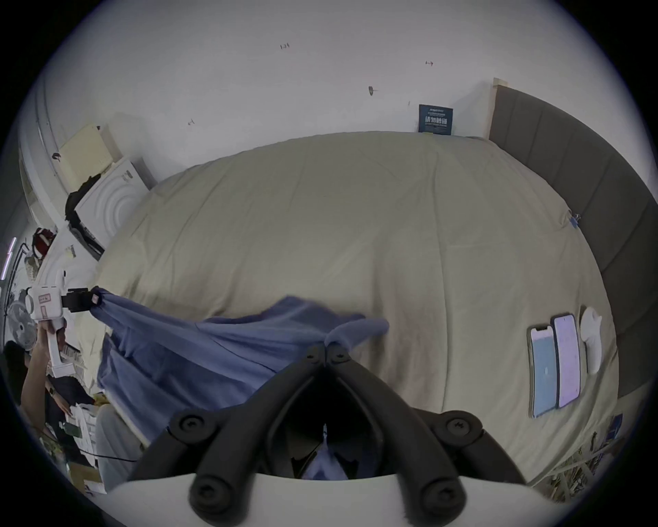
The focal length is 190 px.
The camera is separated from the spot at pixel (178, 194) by 63 cm.
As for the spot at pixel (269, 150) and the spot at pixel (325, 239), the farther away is the spot at pixel (269, 150).
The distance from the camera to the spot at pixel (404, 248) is 30 cm.
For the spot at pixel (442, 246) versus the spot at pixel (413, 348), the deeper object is the spot at pixel (442, 246).
